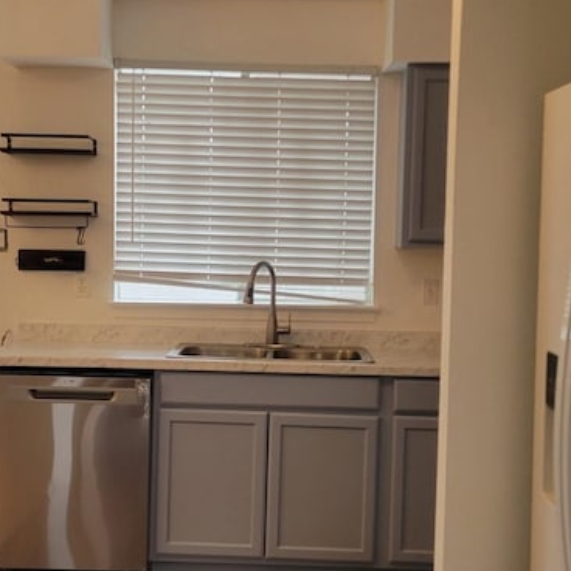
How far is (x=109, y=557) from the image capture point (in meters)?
3.51

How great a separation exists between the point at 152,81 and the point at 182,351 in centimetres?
124

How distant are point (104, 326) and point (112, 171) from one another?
0.71 m

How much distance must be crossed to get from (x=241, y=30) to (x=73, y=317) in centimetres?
151

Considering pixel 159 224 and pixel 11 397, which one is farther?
pixel 159 224

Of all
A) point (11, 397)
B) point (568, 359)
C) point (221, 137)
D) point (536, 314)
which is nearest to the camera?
point (568, 359)

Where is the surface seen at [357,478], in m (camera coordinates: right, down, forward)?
(0.29, 0.76, 3.55)

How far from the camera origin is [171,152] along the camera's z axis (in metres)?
4.14

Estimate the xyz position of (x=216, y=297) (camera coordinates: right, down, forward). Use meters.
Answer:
(-0.32, 0.05, 4.18)

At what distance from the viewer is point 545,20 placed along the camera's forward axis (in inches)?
83.2

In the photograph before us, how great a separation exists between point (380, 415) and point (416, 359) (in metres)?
0.37

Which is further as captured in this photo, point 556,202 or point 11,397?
point 11,397

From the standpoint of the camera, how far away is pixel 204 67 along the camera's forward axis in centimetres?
410

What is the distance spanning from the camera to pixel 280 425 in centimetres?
354

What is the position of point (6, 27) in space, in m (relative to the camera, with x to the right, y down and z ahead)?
(-1.17, -1.09, 3.81)

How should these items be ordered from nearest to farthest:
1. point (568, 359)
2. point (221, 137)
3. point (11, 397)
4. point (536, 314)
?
1. point (568, 359)
2. point (536, 314)
3. point (11, 397)
4. point (221, 137)

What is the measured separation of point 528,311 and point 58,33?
2527 millimetres

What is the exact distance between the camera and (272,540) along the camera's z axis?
11.6 feet

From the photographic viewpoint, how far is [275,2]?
13.4ft

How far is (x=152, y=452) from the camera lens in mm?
3551

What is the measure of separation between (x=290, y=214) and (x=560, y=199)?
7.61 ft

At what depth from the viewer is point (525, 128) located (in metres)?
2.14

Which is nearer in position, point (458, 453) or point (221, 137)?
point (458, 453)
